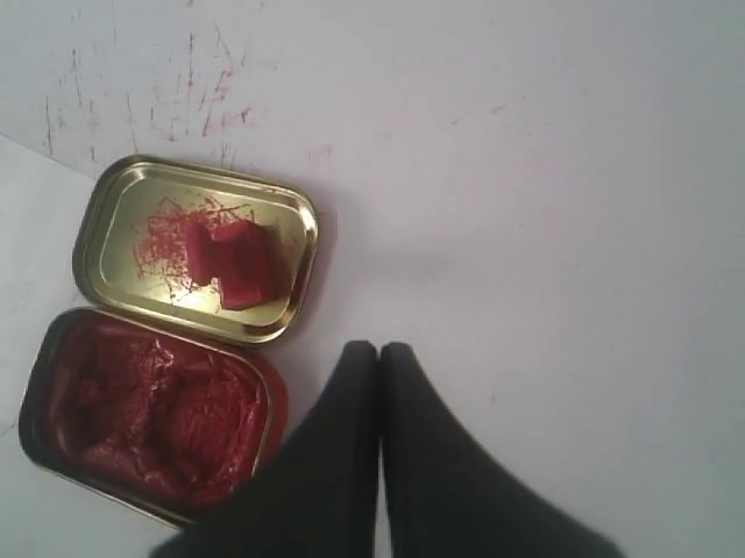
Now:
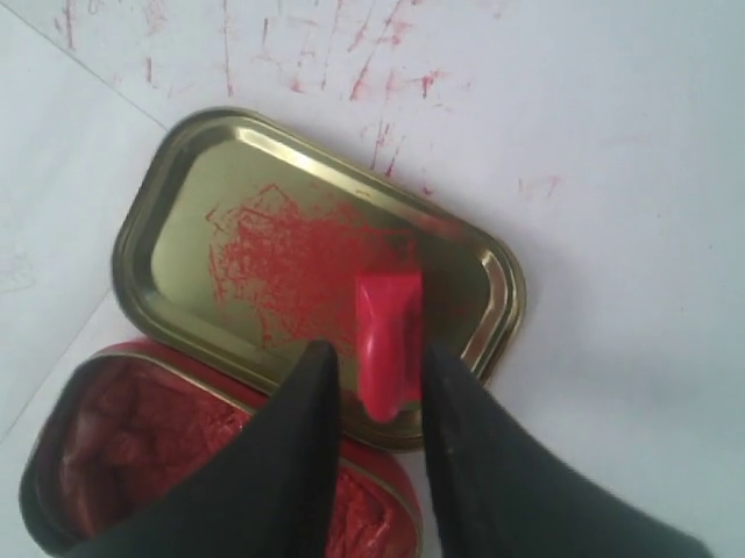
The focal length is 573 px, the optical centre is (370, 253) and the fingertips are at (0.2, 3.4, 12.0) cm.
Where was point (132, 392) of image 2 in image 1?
[90, 347]
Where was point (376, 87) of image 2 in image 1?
[216, 125]
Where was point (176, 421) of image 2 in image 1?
[119, 365]
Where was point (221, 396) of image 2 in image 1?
[143, 325]
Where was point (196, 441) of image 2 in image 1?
[133, 376]
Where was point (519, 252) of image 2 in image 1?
[316, 197]
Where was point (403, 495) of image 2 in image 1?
[265, 375]
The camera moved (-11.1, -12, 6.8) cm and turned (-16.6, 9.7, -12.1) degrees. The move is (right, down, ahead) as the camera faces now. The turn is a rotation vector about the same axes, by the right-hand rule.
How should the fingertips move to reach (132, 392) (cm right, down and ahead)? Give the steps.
Same point in image 1: (90, 347)
Lens distortion: small
Without the rotation = (90, 347) rotated by (16.6, -9.7, 12.1) degrees = (-43, 102)
Disparity in y = 102 - 392 = -290 px
Pixels from centre = 102 - 253 = -151 px
Depth = (focal length * move down - pixels from centre * move ahead) / disparity = (573 * (-12) - (-151) * 6.8) / (-290) = (-6876 - (-1026.8)) / (-290) = -5849.2 / (-290) = 20.2 cm
Right of the camera = (x - centre x) * depth / focal length = (132 - 370) * 20.2 / 573 = -8.4 cm
Down from the camera = (y - centre y) * depth / focal length = (392 - 253) * 20.2 / 573 = 4.9 cm
From the fingertips = (right, down, depth) - fingertips = (-8.4, 4.9, 20.2) - (0.2, 3.4, 12.0) = (-8.6, 1.5, 8.2) cm
Is that point where the fingertips would close? no
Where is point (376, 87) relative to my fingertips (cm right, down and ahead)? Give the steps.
Same point in image 1: (216, 125)
Lens distortion: small
Without the rotation = (216, 125) rotated by (16.6, -9.7, 12.1) degrees = (134, -131)
Disparity in x = 134 - 376 = -242 px
Pixels from centre = 134 - 370 = -236 px
Depth = (focal length * move right - pixels from centre * move ahead) / disparity = (573 * (-11.1) - (-236) * 6.8) / (-242) = (-6360.3 - (-1604.8)) / (-242) = -4755.5 / (-242) = 19.7 cm
Right of the camera = (x - centre x) * depth / focal length = (376 - 370) * 19.7 / 573 = 0.2 cm
Down from the camera = (y - centre y) * depth / focal length = (87 - 253) * 19.7 / 573 = -5.7 cm
From the fingertips = (right, down, depth) - fingertips = (0.2, -5.7, 19.7) - (0.2, 3.4, 12.0) = (0.0, -9.1, 7.7) cm
Is that point where the fingertips would close? no
